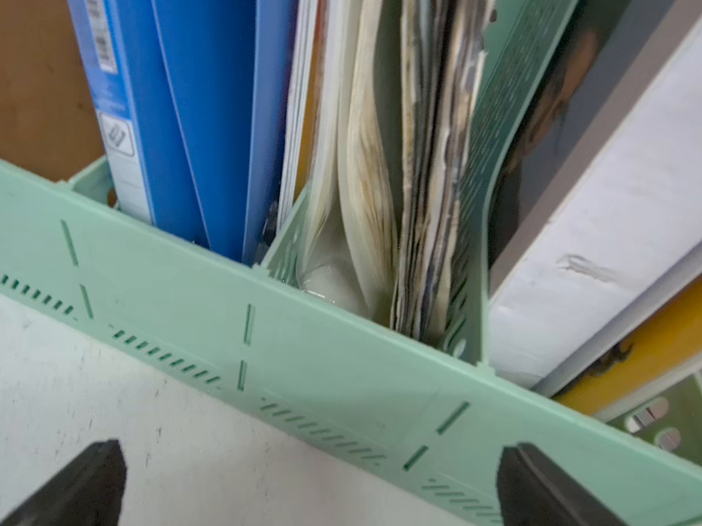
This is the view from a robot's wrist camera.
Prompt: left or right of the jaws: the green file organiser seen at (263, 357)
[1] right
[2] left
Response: 2

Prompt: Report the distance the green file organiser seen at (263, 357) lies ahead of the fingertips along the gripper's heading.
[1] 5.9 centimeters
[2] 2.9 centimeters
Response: 1

